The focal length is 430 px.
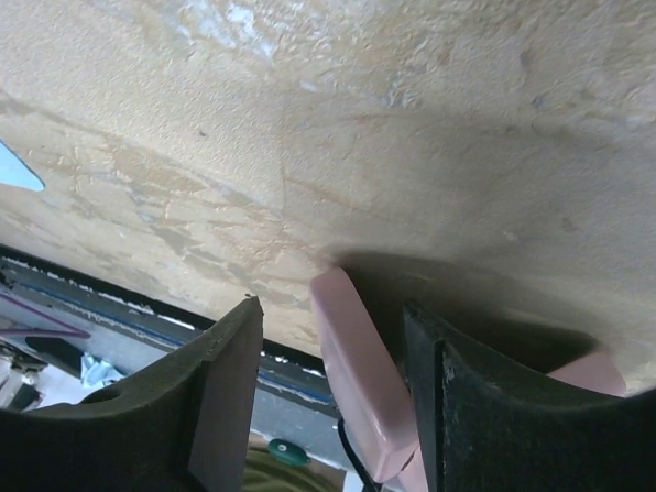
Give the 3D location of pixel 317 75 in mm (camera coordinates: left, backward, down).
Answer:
(2, -99, -39)

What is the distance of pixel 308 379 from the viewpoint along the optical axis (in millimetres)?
331

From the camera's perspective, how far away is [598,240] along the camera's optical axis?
107 millimetres

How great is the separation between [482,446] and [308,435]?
56.9cm

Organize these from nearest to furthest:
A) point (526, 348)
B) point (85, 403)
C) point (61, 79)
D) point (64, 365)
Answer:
point (85, 403) < point (61, 79) < point (526, 348) < point (64, 365)

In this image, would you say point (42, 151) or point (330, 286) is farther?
point (42, 151)

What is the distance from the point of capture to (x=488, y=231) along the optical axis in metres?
0.120

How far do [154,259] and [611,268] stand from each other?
224 mm

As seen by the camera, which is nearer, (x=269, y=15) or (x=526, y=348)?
(x=269, y=15)

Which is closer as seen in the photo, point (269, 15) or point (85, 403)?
point (85, 403)

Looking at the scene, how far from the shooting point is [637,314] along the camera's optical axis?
12.5cm

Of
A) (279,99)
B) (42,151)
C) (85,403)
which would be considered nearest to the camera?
(85,403)

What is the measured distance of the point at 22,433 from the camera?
4.1cm

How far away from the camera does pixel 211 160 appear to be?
14.3cm

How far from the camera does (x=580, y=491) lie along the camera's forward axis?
4.5 centimetres

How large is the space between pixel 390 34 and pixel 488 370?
0.067 metres

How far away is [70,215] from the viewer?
0.803 feet

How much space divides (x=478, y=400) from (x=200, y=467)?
53 millimetres

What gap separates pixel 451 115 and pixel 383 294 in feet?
0.317

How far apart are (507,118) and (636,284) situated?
6.4 cm

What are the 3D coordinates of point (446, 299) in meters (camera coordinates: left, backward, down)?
(-0.044, -0.161, 0.020)

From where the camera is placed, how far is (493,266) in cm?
13.3

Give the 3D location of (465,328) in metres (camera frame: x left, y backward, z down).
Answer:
(-0.056, -0.174, 0.034)
